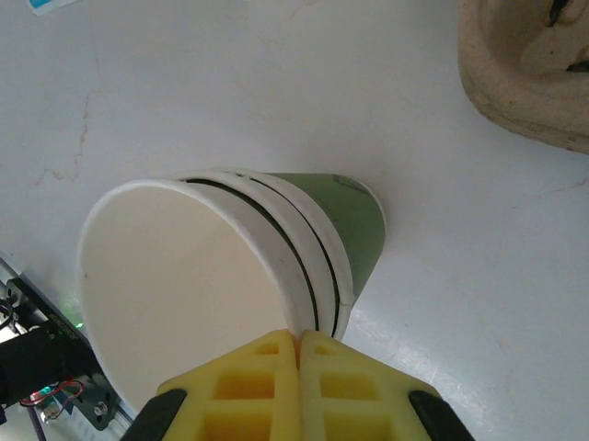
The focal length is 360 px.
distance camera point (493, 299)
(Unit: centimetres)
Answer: 20.5
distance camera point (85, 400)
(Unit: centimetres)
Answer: 39.0
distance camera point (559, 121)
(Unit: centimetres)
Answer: 10.7
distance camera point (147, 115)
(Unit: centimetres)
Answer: 29.9
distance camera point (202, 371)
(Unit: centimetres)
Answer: 7.1
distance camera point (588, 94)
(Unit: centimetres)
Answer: 10.4
